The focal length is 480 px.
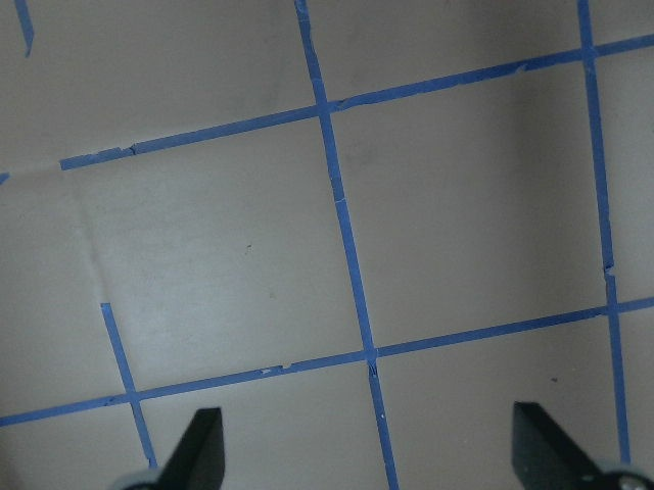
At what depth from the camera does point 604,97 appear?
42.2cm

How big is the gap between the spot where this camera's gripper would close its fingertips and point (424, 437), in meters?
0.368

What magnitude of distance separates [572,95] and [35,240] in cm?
51.8

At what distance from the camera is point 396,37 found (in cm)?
41.6

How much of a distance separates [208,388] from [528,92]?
1.365 feet

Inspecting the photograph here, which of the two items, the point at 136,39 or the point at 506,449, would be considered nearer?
the point at 136,39

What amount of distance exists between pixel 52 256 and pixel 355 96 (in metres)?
0.327

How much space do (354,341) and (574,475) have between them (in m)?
0.366

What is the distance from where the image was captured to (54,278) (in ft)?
1.524

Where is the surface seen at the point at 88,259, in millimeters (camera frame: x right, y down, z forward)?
(-233, 14, 460)

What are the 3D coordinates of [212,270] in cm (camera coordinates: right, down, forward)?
(-11.3, 2.4, 46.0)

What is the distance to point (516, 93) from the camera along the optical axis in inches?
16.64

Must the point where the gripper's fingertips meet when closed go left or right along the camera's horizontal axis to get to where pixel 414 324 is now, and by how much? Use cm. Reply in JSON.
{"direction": "right", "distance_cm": 7.2}

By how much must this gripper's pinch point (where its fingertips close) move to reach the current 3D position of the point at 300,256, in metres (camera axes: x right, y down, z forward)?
(-0.039, -0.046, 0.295)

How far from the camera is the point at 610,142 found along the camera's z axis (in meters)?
0.429

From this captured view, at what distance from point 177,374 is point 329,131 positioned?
28.5cm

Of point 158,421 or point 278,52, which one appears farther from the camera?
point 158,421

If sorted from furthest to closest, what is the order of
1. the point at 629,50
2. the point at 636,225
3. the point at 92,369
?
the point at 92,369 > the point at 636,225 > the point at 629,50

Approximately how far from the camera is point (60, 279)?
0.465 m

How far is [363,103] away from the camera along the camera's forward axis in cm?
42.7

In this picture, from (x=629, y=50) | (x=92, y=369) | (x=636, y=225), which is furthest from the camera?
(x=92, y=369)

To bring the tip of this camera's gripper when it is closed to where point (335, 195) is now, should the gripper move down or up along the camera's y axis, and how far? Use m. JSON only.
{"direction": "up", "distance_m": 0.104}

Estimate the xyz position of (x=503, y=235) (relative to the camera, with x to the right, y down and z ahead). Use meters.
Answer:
(0.164, -0.009, 0.447)

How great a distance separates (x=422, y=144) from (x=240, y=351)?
267 mm

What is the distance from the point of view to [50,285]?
466 mm

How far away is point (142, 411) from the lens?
490mm
